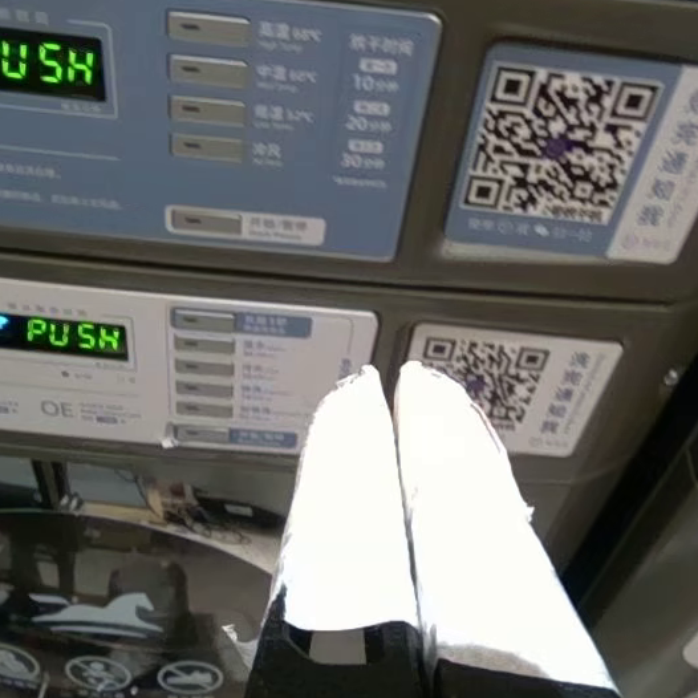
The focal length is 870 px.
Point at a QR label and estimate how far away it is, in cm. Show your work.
Location: (565, 118)
Opposite edges: (477, 134), (637, 155)
Span in pixels = √((637 − 477)² + (155 − 134)²) = 161 px
True span ≈ 6.3 cm
Depth = focal length × true span ÷ span in pixels = 870 × 6.3 ÷ 161 = 34.0 cm
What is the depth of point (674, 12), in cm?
28.8
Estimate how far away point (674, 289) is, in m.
0.384
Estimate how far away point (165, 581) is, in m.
0.607
